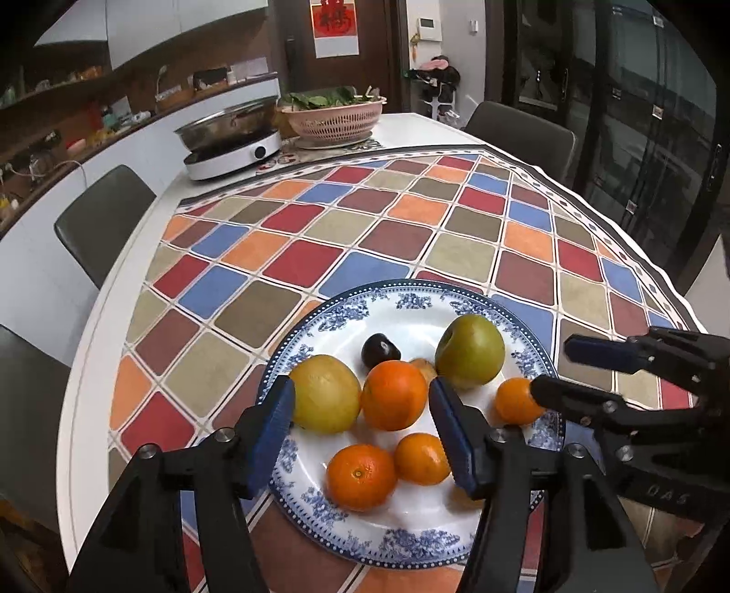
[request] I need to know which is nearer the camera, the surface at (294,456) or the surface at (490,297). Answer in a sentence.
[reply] Between the surface at (294,456) and the surface at (490,297), the one that comes first in depth is the surface at (294,456).
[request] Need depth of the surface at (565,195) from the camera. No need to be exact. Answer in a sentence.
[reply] The image puts the surface at (565,195) at a depth of 40 centimetres.
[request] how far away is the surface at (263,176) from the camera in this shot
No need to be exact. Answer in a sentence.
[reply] In this image, the depth of the surface at (263,176) is roughly 49 centimetres.
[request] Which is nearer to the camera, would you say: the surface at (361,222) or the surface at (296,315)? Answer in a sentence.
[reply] Looking at the surface at (361,222) and the surface at (296,315), the camera sits closer to the surface at (296,315).
